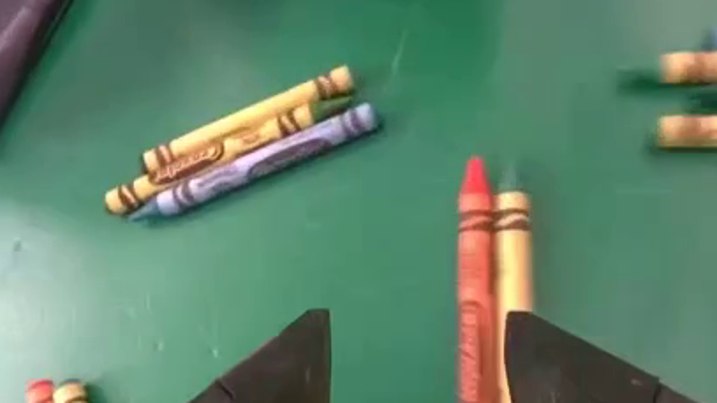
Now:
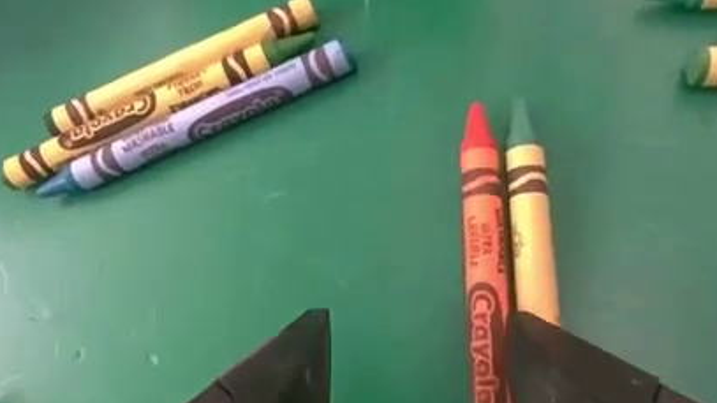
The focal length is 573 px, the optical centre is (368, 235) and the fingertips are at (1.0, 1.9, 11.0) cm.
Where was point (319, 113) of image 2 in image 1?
[352, 161]
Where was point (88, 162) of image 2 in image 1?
[170, 195]
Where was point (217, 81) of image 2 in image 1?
[272, 134]
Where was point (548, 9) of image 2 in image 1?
[539, 81]
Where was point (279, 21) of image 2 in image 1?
[322, 87]
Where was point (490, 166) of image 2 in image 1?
[483, 208]
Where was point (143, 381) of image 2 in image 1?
[206, 369]
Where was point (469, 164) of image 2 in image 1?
[466, 206]
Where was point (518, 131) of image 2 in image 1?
[508, 180]
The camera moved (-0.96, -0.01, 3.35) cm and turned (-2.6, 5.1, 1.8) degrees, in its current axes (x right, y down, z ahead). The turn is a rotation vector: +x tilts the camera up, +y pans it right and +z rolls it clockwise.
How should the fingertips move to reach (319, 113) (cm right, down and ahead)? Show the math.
In image 1: (352, 161)
Lens distortion: small
Corrected for the turn = (352, 161) rotated by (2.6, -5.1, -1.8) degrees = (298, 135)
Disparity in y = 135 − 113 = 22 px
Pixels from centre = 135 − 235 = -100 px
Depth = (focal length × move down − pixels from centre × move ahead) / disparity = (573 × (-0.01) − (-100) × 3.35) / 22 = (-5.73 − (-335)) / 22 = 329.27 / 22 = 15.0 cm
Right of the camera = (x − centre x) × depth / focal length = (319 − 368) × 15.0 / 573 = -1.3 cm
Down from the camera = (y − centre y) × depth / focal length = (113 − 235) × 15.0 / 573 = -3.2 cm
Offset = (right, down, depth) − fingertips = (-1.3, -3.2, 15.0) − (1.0, 1.9, 11.0) = (-2.3, -5.1, 4.0) cm
If I closed now, would that point be between the fingertips? no
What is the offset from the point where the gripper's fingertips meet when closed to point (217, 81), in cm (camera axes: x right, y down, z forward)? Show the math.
In image 1: (272, 134)
Lens distortion: small
Corrected for the turn = (272, 134) rotated by (2.6, -5.1, -1.8) degrees = (214, 109)
Disparity in y = 109 − 81 = 28 px
Pixels from centre = 109 − 235 = -126 px
Depth = (focal length × move down − pixels from centre × move ahead) / disparity = (573 × (-0.01) − (-126) × 3.35) / 28 = (-5.73 − (-422.1)) / 28 = 416.37 / 28 = 14.9 cm
Right of the camera = (x − centre x) × depth / focal length = (217 − 368) × 14.9 / 573 = -3.9 cm
Down from the camera = (y − centre y) × depth / focal length = (81 − 235) × 14.9 / 573 = -4.0 cm
Offset = (right, down, depth) − fingertips = (-3.9, -4.0, 14.9) − (1.0, 1.9, 11.0) = (-4.9, -5.9, 3.9) cm
If I closed now, would that point be between the fingertips? no
